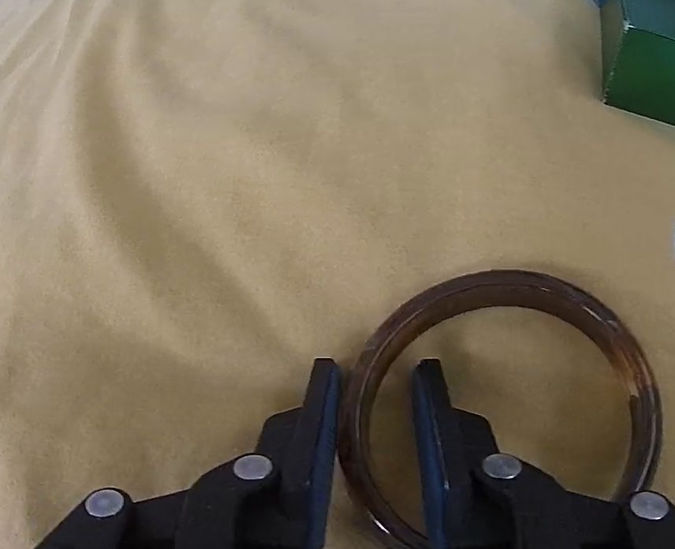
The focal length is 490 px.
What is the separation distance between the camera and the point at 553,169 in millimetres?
133

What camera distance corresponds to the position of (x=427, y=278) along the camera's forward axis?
4.74 inches

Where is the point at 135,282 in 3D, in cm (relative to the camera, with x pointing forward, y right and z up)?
(12.8, -5.7, -0.3)

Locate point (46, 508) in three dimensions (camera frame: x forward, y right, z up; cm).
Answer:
(9.5, -7.3, -5.9)

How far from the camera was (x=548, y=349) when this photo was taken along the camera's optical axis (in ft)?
0.35

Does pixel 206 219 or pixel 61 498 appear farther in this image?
pixel 206 219

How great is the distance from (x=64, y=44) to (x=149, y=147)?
13.4cm

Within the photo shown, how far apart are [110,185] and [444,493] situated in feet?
0.45

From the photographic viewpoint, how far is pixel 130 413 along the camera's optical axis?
0.11m

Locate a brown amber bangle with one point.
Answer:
[523, 278]

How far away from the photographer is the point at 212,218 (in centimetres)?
13.9

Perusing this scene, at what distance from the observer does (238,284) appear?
0.416 feet

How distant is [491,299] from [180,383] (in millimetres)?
78

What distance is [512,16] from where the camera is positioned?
0.587ft

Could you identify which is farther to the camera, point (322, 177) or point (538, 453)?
point (322, 177)

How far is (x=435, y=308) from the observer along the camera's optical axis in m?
0.11

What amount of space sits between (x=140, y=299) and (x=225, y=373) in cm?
3.4

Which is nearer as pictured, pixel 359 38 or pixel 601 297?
pixel 601 297
